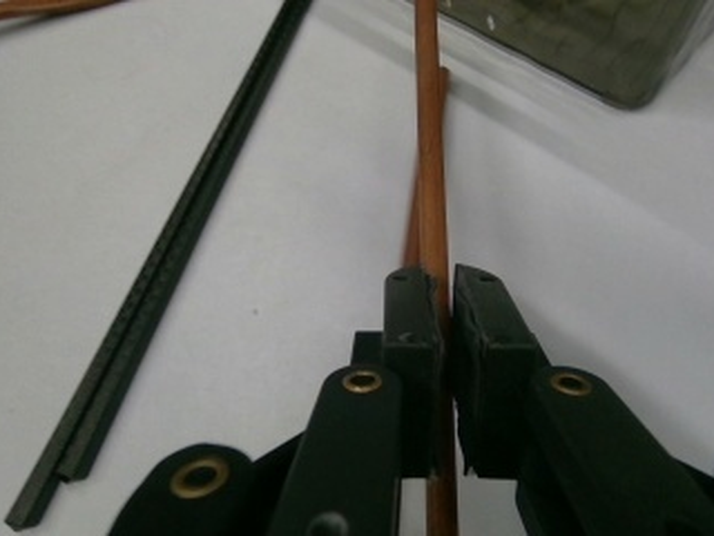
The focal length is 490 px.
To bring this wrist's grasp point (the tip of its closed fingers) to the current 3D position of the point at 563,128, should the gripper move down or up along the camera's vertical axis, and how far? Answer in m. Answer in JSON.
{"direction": "up", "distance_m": 0.055}

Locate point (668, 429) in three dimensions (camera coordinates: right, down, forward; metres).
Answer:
(0.079, 0.041, 0.117)

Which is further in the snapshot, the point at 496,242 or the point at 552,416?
the point at 496,242

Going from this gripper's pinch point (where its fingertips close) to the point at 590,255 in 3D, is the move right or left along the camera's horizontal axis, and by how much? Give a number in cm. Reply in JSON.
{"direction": "right", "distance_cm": 5.3}

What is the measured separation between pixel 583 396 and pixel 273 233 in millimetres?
119

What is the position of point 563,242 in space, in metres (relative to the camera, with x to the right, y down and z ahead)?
(0.063, -0.008, 0.143)

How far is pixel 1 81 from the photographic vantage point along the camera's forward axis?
0.728 feet

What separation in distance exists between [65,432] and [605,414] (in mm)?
143

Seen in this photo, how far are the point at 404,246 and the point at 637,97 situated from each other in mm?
95

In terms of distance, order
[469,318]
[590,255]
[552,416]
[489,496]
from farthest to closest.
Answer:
[590,255], [489,496], [469,318], [552,416]

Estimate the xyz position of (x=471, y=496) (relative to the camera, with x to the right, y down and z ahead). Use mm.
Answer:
(25, 50, 104)

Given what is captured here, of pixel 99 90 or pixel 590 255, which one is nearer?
pixel 590 255

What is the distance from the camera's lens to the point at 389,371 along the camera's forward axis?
0.07 m

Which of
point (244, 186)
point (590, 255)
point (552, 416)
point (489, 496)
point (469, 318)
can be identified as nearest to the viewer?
point (552, 416)

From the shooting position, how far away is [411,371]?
7.2 cm

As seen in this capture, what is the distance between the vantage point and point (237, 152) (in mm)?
181

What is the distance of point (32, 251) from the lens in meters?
0.18

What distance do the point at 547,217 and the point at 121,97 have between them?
0.574ft

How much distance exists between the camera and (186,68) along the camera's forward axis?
0.678 ft

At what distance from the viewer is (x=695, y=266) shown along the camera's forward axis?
0.439ft

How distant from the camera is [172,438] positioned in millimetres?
138

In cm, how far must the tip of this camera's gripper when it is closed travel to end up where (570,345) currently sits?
4.8

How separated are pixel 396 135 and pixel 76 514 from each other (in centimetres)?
14.9

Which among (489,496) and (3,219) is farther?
(3,219)

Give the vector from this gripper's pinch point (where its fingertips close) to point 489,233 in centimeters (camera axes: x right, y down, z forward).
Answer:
(2.5, -1.7, 3.8)

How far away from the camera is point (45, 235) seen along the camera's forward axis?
0.18 meters

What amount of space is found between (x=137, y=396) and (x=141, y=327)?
0.067 feet
